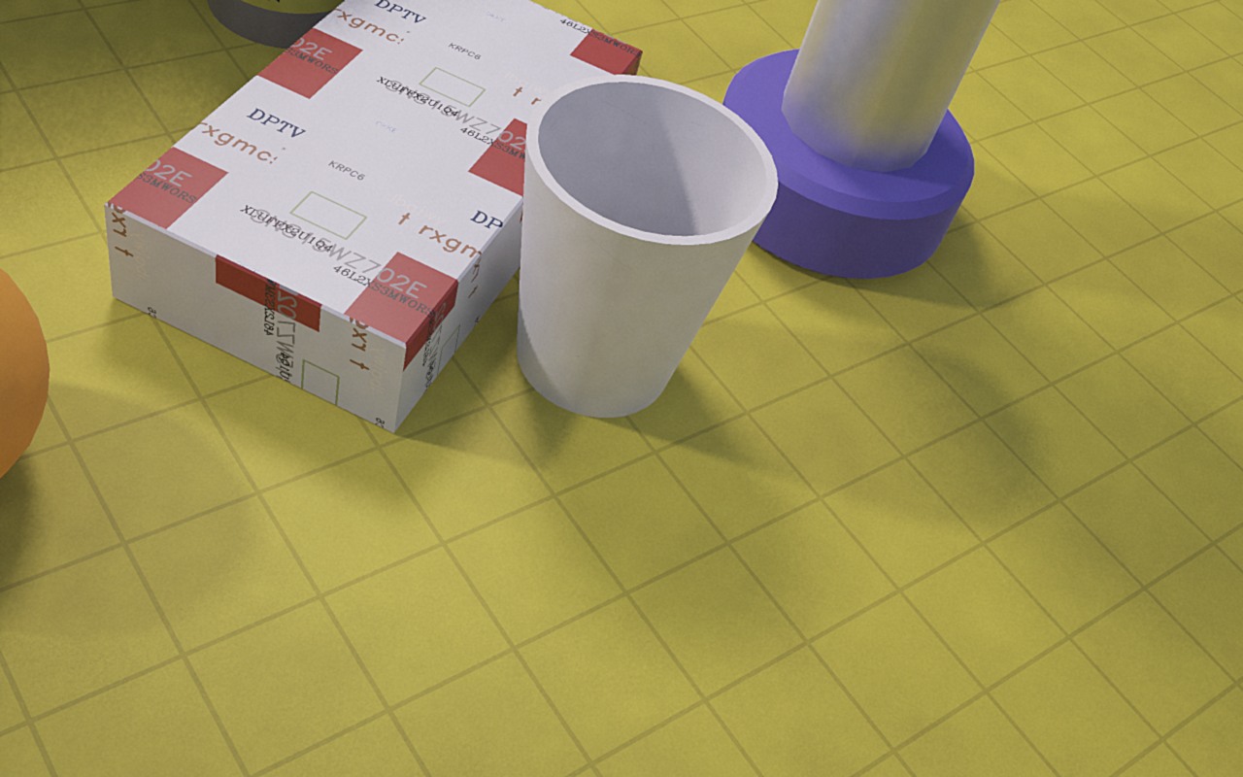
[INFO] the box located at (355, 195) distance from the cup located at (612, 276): 8.6 cm
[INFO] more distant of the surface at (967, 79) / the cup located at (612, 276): the surface at (967, 79)
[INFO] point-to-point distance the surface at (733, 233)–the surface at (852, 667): 11.9 cm
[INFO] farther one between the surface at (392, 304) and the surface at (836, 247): the surface at (836, 247)
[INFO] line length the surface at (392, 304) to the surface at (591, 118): 7.6 cm
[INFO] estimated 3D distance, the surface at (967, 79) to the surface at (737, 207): 23.3 cm
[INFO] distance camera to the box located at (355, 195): 38.0 cm
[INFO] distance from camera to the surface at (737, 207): 37.1 cm
